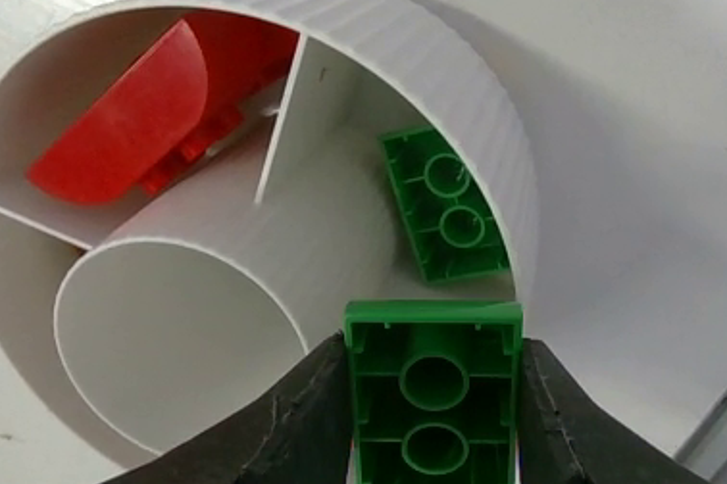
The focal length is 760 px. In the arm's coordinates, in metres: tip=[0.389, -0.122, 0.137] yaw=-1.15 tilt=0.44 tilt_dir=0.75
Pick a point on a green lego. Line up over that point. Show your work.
Green lego: at (435, 379)
Where the gripper would land: (434, 353)
Offset right in the image ~ 0.001 m
Offset up in the image ~ -0.003 m
Image right, in the arm's axes = (cos(yaw), sin(yaw)) = (cos(-1.15), sin(-1.15)) = (0.408, -0.913)
Image up, in the arm's axes = (-sin(yaw), cos(yaw)) = (0.913, 0.408)
Move = offset right * image right + offset up * image up = 0.001 * (0.408, -0.913) + (-0.003) * (0.913, 0.408) = (-0.002, -0.002) m
Goal = tip + move = (0.389, -0.122) + (-0.002, -0.002) = (0.387, -0.124) m
Distance to move = sqrt((-0.002)**2 + (-0.002)**2) = 0.003 m
Lined up before the move (within 0.02 m)? 0.003 < 0.02, so yes
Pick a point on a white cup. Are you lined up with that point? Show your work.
White cup: at (495, 168)
Where the gripper would land: (434, 353)
Offset right in the image ~ 0.007 m
Offset up in the image ~ 0.024 m
Image right, in the arm's axes = (cos(yaw), sin(yaw)) = (cos(-1.15), sin(-1.15)) = (0.408, -0.913)
Image up, in the arm's axes = (-sin(yaw), cos(yaw)) = (0.913, 0.408)
Move = offset right * image right + offset up * image up = 0.007 * (0.408, -0.913) + 0.024 * (0.913, 0.408) = (0.025, 0.003) m
Goal = tip + move = (0.389, -0.122) + (0.025, 0.003) = (0.414, -0.119) m
Distance to move = sqrt(0.025**2 + 0.003**2) = 0.025 m
Lined up (within 0.02 m)? 0.025 >= 0.02, so no
